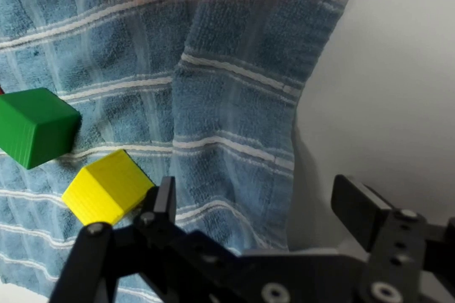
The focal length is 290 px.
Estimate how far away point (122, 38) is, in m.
0.23
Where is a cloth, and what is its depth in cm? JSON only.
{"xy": [178, 73], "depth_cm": 18.6}
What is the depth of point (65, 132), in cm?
27.2
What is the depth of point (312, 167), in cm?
20.4
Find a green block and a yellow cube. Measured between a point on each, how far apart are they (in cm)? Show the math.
Green block: pixel (36, 120), depth ≈ 24.0 cm
Yellow cube: pixel (109, 186), depth ≈ 23.2 cm
Gap across the image ≈ 8.3 cm
Depth gap = 24.0 - 23.2 = 0.8 cm
Distance = √(gap across the image² + depth gap²) = √(8.3² + 0.8²) = 8.3 cm
